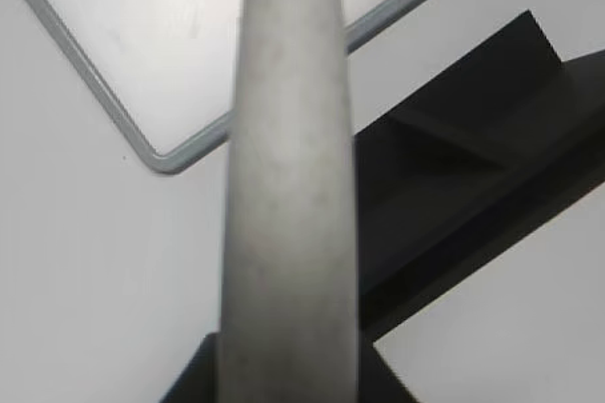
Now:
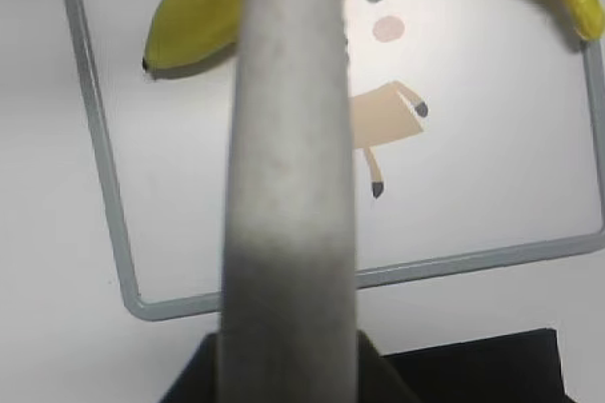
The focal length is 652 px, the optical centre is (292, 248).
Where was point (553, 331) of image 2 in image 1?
[530, 14]
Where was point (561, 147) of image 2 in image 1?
out of view
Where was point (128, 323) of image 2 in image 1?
[154, 182]
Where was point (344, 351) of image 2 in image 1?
on the gripper
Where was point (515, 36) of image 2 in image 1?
out of view
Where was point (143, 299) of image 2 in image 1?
[157, 151]
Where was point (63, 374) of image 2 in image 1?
[118, 253]
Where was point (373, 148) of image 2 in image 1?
out of view
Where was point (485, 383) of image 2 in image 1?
[490, 89]
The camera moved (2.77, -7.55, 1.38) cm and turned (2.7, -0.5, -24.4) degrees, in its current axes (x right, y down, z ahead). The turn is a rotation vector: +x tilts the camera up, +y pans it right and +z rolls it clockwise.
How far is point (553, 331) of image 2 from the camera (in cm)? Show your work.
Same point in image 1: (530, 14)
Lens distortion: small
With the camera's turn undone = (530, 14) rotated by (-2.7, 0.5, 24.4) degrees = (602, 165)
Shift in y = 165 - 331 = -166 px
Pixels from centre = 165 - 248 = -83 px
Depth = (focal length × move down - pixels from centre × move ahead) / shift = (652 × (-7.55) - (-83) × 1.38) / (-166) = (-4922.6 - (-114.54)) / (-166) = -4808.06 / (-166) = 29.0 cm
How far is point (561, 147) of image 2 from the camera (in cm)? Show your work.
Same point in image 1: out of view, so can't triangulate
Depth by eye ≈ 27.9 cm
